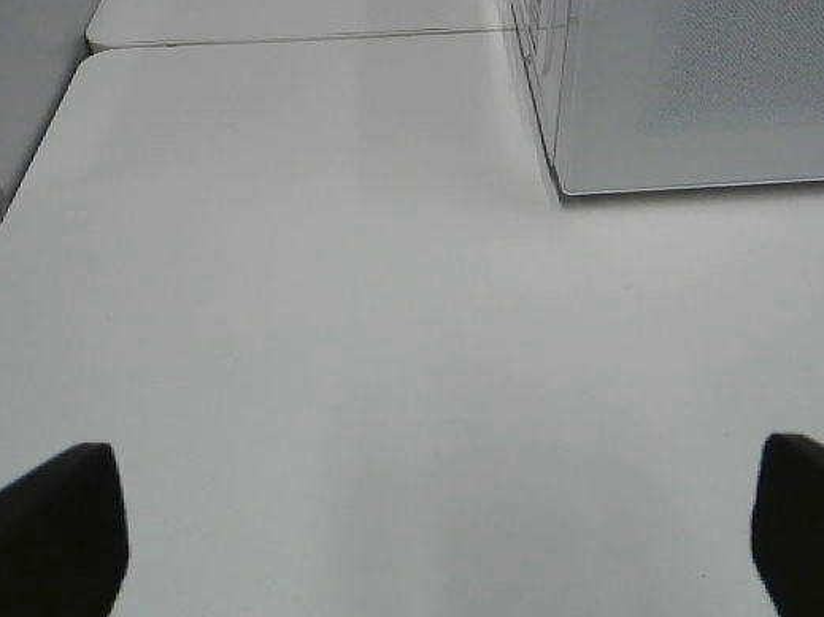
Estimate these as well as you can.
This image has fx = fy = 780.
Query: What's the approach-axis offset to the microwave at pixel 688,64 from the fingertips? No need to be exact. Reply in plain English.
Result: That'd be 14 inches.
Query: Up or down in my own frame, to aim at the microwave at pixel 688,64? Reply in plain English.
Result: Go up.
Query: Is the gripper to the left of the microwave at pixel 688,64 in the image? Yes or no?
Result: Yes.
